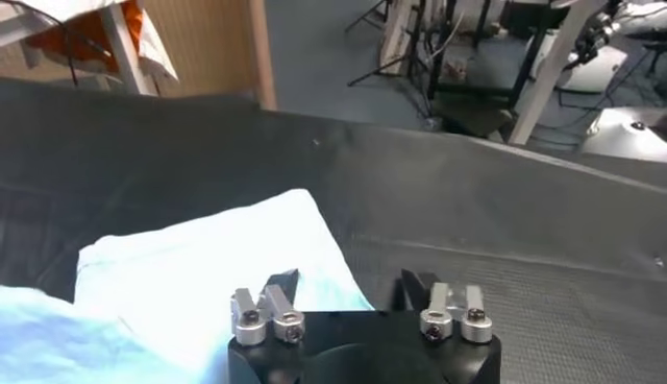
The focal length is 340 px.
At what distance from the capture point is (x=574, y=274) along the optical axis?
0.782ft

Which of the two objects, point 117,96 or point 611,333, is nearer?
point 611,333

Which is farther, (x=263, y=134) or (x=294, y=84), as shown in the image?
(x=294, y=84)

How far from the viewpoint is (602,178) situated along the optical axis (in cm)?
31.4

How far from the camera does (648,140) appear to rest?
133.1 centimetres

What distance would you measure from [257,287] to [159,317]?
6.3 cm

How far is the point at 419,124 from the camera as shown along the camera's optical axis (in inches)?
73.61

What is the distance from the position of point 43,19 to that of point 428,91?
175.7 centimetres

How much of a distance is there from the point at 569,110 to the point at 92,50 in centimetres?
238.0

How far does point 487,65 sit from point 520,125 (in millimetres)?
1331

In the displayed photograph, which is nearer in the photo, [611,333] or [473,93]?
[611,333]

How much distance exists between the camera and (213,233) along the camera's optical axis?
0.264 meters

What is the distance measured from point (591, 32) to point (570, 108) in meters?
0.866

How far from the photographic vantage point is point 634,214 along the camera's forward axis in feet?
0.926

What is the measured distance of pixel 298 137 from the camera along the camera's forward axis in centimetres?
34.3

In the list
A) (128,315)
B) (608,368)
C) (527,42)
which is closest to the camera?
(608,368)

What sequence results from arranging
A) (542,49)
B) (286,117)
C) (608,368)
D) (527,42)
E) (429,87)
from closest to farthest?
(608,368) < (286,117) < (429,87) < (542,49) < (527,42)

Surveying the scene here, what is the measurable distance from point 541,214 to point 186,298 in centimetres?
28.2

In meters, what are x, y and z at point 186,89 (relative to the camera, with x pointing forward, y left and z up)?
(1.702, 0.745, 0.539)

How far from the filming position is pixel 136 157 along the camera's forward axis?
31.2cm

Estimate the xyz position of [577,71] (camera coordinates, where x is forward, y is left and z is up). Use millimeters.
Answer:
(2115, -1512, 784)

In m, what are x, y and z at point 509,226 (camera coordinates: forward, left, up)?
(0.268, -0.136, -0.023)

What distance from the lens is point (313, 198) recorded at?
11.14 inches
